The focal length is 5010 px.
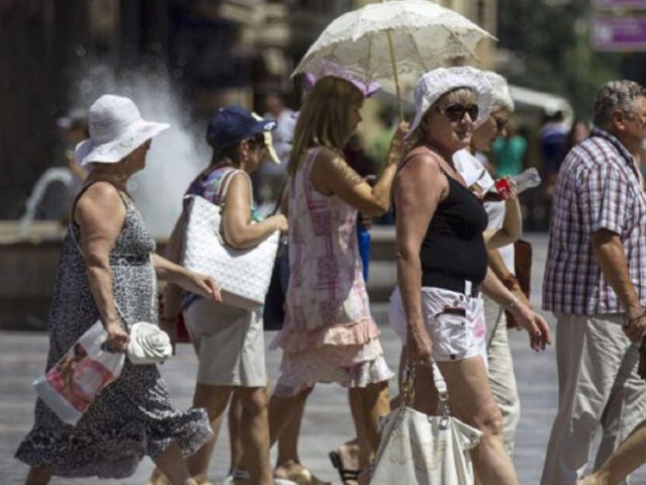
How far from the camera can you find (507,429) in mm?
19544

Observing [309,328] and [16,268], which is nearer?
[309,328]

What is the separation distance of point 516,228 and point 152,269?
165 centimetres

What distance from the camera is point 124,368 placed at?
1847 cm

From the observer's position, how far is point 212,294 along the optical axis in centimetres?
1892

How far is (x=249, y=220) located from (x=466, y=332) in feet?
11.1

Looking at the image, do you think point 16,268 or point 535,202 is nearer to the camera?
point 16,268

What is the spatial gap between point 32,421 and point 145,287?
806 centimetres

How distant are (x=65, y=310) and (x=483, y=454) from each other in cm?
237

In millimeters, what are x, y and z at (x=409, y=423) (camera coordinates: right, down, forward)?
(279, 585, 16242)

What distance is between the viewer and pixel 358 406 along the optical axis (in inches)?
786

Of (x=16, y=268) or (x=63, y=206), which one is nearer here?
(x=16, y=268)

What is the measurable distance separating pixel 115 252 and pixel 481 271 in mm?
1860

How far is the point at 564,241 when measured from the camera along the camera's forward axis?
64.5ft

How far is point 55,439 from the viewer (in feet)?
60.8

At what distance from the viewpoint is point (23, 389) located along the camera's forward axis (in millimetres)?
29722

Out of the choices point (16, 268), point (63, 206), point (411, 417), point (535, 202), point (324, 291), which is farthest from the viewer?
point (535, 202)

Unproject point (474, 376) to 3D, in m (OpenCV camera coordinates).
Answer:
(0.51, 0.45, 16.78)

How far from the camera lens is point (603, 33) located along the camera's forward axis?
58.4 metres

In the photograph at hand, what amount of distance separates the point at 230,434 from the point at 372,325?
1.90 meters

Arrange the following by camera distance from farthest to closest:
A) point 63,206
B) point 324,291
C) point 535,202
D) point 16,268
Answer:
point 535,202 → point 63,206 → point 16,268 → point 324,291

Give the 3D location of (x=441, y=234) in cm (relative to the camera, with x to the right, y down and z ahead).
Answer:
(40, -3, 1693)

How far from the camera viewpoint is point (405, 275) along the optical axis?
16.4 m
